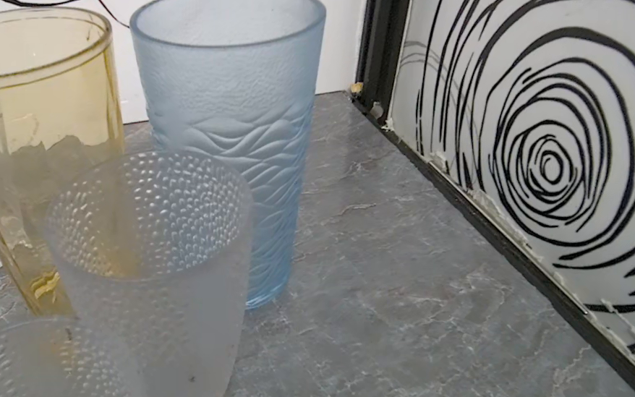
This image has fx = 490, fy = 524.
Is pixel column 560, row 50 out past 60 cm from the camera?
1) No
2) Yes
1

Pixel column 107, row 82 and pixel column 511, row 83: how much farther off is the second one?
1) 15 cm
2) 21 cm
2

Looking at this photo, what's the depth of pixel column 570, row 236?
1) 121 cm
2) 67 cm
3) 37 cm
3

